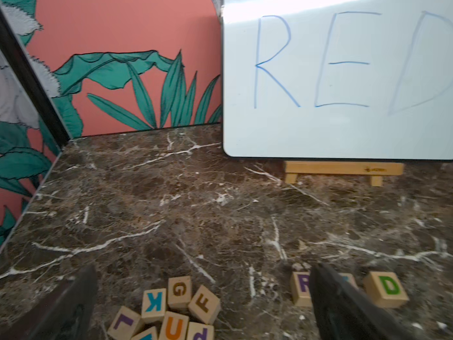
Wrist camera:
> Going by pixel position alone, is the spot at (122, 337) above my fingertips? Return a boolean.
False.
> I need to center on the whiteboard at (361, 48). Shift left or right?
The answer is right.
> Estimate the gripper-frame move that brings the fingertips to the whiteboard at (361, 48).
Move the gripper 26.4 cm right, 6.7 cm up and 32.2 cm forward.
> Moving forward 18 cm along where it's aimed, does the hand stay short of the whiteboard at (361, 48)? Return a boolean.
True
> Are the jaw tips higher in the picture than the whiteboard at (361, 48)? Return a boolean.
False.
